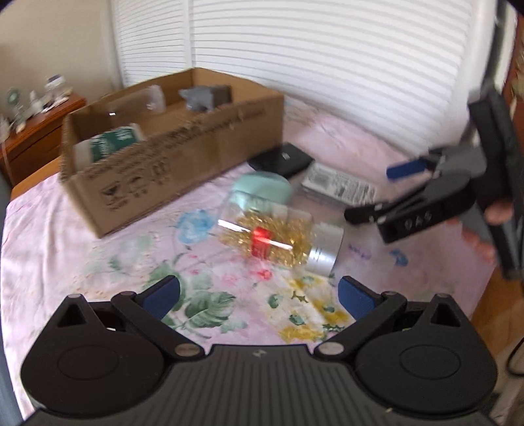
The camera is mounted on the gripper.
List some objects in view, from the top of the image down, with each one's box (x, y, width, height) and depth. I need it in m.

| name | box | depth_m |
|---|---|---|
| cardboard box | [59, 68, 225, 169] | 0.213 |
| clear plastic jar | [107, 85, 59, 42] | 0.319 |
| gray plastic object | [179, 85, 53, 27] | 0.316 |
| green and white container | [73, 124, 71, 47] | 0.204 |
| black smartphone | [248, 143, 65, 36] | 0.278 |
| clear plastic jar | [217, 192, 127, 84] | 0.171 |
| gray plastic object | [25, 345, 470, 81] | 0.047 |

